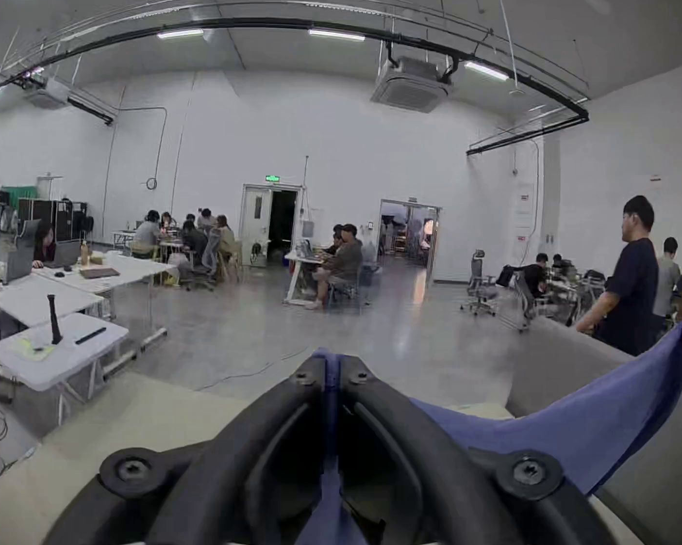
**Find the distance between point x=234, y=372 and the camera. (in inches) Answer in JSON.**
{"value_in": 85.7}

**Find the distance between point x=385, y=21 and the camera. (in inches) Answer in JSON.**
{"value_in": 137.5}

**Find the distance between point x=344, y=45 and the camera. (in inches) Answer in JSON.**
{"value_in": 184.0}

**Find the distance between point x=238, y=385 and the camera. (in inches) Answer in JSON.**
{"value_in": 78.6}

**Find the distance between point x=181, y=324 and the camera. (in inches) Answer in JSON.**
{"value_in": 112.0}

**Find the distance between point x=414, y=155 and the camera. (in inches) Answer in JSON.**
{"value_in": 261.4}

